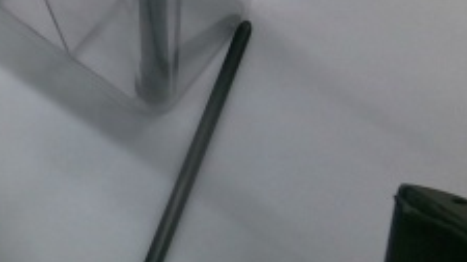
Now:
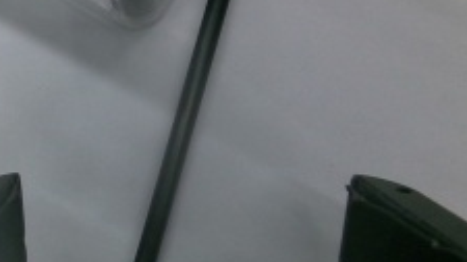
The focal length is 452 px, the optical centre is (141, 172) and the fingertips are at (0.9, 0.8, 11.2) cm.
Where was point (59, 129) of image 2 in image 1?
[79, 184]
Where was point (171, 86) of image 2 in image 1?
[175, 159]
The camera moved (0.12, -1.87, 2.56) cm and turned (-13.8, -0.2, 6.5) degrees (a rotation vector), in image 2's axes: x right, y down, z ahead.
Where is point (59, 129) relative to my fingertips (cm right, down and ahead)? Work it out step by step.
In image 1: (79, 184)
Lens distortion: small
Corrected for the turn = (79, 184) rotated by (13.8, 0.2, -6.5) degrees = (75, 81)
Shift in y = 81 - 129 = -48 px
Pixels from centre = 81 - 172 = -91 px
Depth = (focal length * move down - pixels from centre * move ahead) / shift = (452 * (-1.87) - (-91) * 2.56) / (-48) = (-845.24 - (-232.96)) / (-48) = -612.28 / (-48) = 12.8 cm
Right of the camera = (x - centre x) * depth / focal length = (59 - 141) * 12.8 / 452 = -2.3 cm
Down from the camera = (y - centre y) * depth / focal length = (129 - 172) * 12.8 / 452 = -1.2 cm
Offset = (right, down, depth) - fingertips = (-2.3, -1.2, 12.8) - (0.9, 0.8, 11.2) = (-3.2, -2.0, 1.6) cm
Is that point where the fingertips would close? no
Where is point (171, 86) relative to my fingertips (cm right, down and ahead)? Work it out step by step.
In image 1: (175, 159)
Lens distortion: small
Corrected for the turn = (175, 159) rotated by (13.8, 0.2, -6.5) degrees = (170, 43)
Shift in y = 43 - 86 = -43 px
Pixels from centre = 43 - 172 = -129 px
Depth = (focal length * move down - pixels from centre * move ahead) / shift = (452 * (-1.87) - (-129) * 2.56) / (-43) = (-845.24 - (-330.24)) / (-43) = -515 / (-43) = 12.0 cm
Right of the camera = (x - centre x) * depth / focal length = (171 - 141) * 12.0 / 452 = 0.8 cm
Down from the camera = (y - centre y) * depth / focal length = (86 - 172) * 12.0 / 452 = -2.3 cm
Offset = (right, down, depth) - fingertips = (0.8, -2.3, 12.0) - (0.9, 0.8, 11.2) = (-0.1, -3.1, 0.8) cm
Is that point where the fingertips would close? no
